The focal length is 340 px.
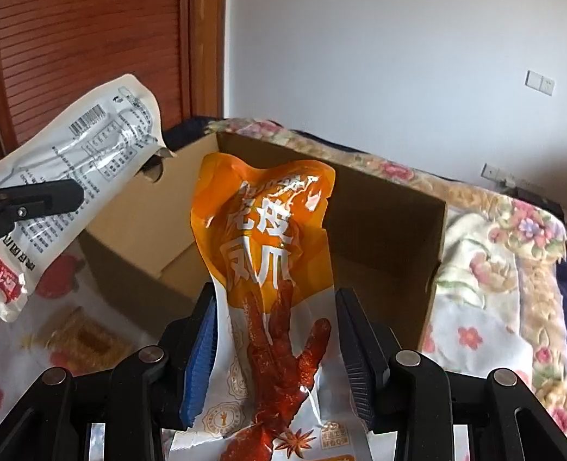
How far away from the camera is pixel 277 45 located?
1864 mm

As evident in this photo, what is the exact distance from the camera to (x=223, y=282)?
4.78 inches

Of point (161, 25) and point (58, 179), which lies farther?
point (161, 25)

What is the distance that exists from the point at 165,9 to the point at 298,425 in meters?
1.162

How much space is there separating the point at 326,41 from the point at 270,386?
199.0cm

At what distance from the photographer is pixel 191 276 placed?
15.04 inches

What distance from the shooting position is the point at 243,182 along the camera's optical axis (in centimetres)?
15.3

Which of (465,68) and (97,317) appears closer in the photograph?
(97,317)

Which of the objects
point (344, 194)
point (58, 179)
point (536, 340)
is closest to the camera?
point (58, 179)

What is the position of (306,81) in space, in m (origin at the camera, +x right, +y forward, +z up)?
(0.147, 1.920, 0.918)

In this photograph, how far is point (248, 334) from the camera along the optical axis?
0.112 meters

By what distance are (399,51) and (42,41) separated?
1666 millimetres

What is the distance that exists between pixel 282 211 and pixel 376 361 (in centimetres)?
8.0

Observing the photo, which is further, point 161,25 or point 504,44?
point 504,44

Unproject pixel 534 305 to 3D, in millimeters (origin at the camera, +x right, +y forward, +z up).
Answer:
(658, 683, -210)

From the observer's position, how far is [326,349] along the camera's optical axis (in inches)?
4.37

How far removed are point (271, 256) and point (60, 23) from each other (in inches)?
35.08

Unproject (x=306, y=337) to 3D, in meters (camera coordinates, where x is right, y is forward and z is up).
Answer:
(0.008, 0.113, -0.038)

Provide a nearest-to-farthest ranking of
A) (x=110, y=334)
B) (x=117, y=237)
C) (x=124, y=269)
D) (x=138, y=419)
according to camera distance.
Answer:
(x=138, y=419), (x=124, y=269), (x=110, y=334), (x=117, y=237)

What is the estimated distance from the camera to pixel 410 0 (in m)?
1.358

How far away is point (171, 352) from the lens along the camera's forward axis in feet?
0.272

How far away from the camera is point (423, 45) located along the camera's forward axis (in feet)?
4.828

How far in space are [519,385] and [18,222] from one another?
0.718 feet
